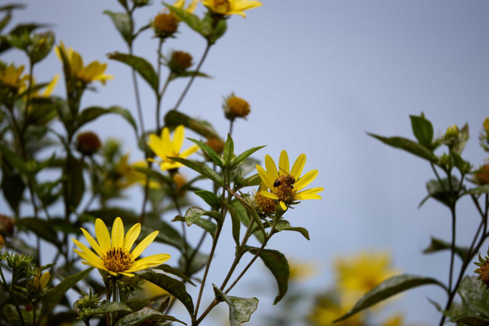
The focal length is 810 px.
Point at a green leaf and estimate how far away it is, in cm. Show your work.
Pixel: (388, 291)
Endpoints: (333, 321), (435, 279)
Size in pixels = √((435 - 333)² + (321 - 279)²) = 110 px
Physical size ≈ 9.4 cm
Depth = focal length · physical size / size in pixels = 810 · 9.4 / 110 = 69.2 cm
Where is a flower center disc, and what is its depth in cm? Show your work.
Pixel: (117, 259)
Endpoints: (102, 260), (133, 259)
Size in pixels = √((133 - 102)² + (260 - 259)²) = 31 px
Physical size ≈ 1.9 cm
Depth = focal length · physical size / size in pixels = 810 · 1.9 / 31 = 49.6 cm
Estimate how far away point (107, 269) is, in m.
0.490
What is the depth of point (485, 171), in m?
0.666
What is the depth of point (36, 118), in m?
0.855
